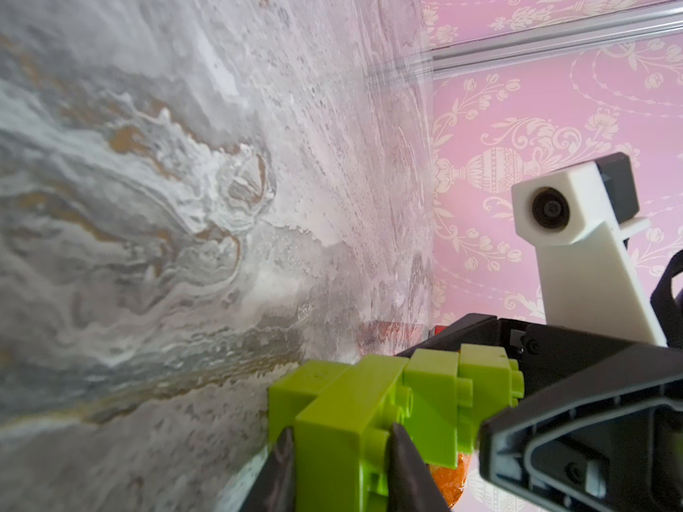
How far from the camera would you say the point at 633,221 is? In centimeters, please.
15.0
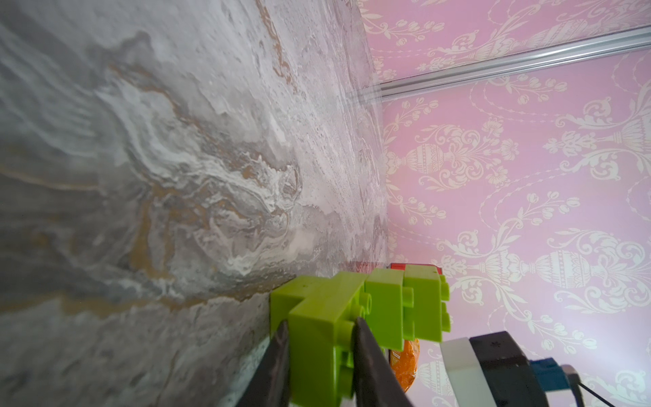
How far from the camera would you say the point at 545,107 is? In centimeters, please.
56.8
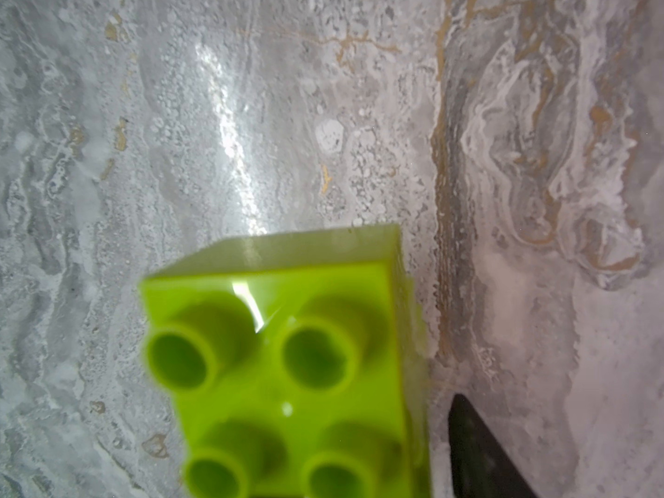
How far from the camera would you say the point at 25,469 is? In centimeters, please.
20.8
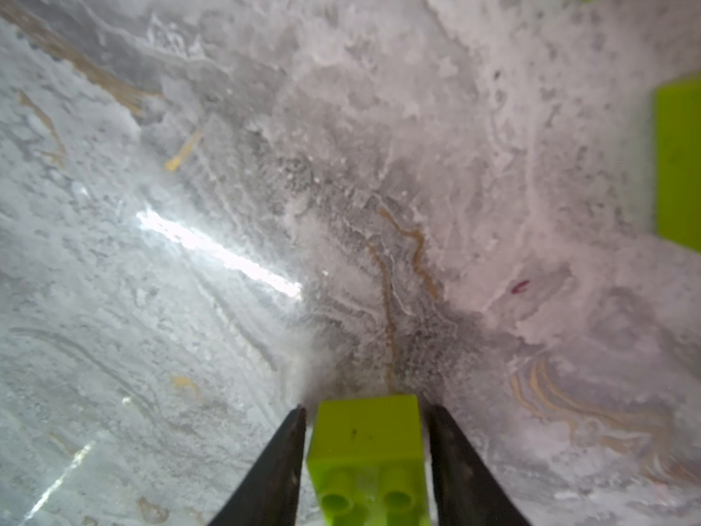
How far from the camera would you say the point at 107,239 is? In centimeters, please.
8.3
